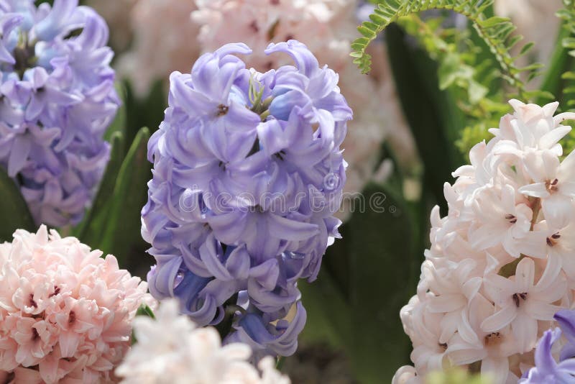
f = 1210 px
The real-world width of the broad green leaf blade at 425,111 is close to 1 inch.
